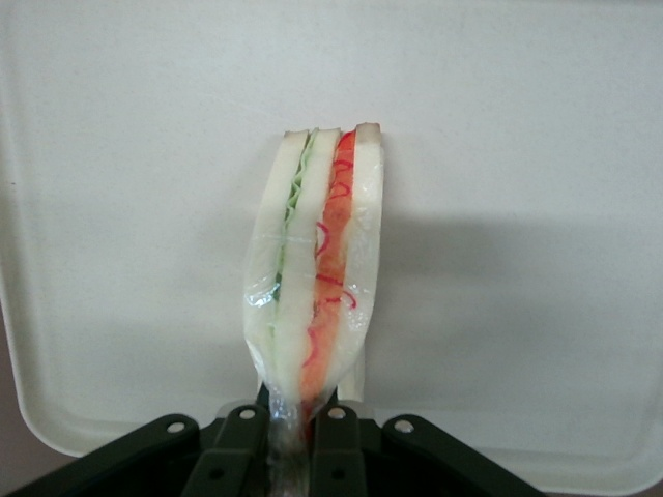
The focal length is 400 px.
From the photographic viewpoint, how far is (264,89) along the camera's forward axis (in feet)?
0.634

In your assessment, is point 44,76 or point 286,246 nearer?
point 286,246

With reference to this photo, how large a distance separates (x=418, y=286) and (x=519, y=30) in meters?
0.130

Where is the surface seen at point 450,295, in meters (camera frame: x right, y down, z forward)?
(0.062, 0.022, 0.215)

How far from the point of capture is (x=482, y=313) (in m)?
0.216

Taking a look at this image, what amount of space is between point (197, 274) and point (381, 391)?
0.124 m

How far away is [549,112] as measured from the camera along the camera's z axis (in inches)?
7.46

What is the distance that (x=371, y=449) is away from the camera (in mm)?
108

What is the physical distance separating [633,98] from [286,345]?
0.194 m

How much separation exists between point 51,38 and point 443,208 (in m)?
0.207

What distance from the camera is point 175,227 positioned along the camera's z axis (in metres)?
0.213

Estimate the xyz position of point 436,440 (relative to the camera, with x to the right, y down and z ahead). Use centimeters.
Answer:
(2.7, 4.8, 10.4)

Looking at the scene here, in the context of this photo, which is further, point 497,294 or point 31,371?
point 31,371

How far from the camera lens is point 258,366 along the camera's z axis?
0.419ft

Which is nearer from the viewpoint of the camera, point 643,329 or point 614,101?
point 614,101

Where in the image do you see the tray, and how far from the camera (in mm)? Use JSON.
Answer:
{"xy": [518, 155], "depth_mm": 195}

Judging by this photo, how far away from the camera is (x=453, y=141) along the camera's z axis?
195 millimetres

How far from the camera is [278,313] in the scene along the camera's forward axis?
0.130m
